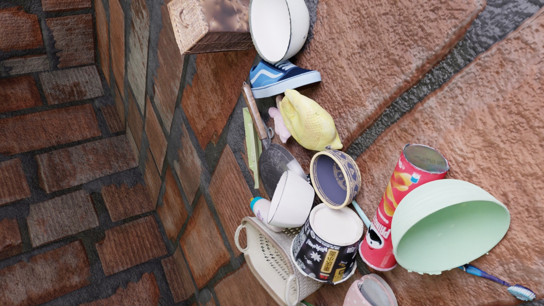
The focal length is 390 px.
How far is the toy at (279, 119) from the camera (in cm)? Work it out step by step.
Opposite edges: (276, 96), (286, 142)
True size ≈ 10.8 cm
Apparent size = √((286 − 276)² + (142 − 96)²) = 47 px
Distance = focal length × true size / apparent size = 390 × 10.8 / 47 = 89.6 cm
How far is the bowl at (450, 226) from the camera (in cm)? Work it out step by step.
Opposite edges: (391, 223), (510, 223)
True size ≈ 16.2 cm
Apparent size = 510 − 391 = 119 px
Distance = focal length × true size / apparent size = 390 × 16.2 / 119 = 53.1 cm
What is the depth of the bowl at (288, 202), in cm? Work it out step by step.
Opposite edges: (298, 174), (278, 227)
True size ≈ 11.2 cm
Apparent size = √((298 − 278)² + (227 − 174)²) = 57 px
Distance = focal length × true size / apparent size = 390 × 11.2 / 57 = 76.6 cm
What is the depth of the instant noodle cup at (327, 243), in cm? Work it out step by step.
Opposite edges: (323, 203), (323, 282)
True size ≈ 15.6 cm
Apparent size = 282 − 203 = 79 px
Distance = focal length × true size / apparent size = 390 × 15.6 / 79 = 77.0 cm
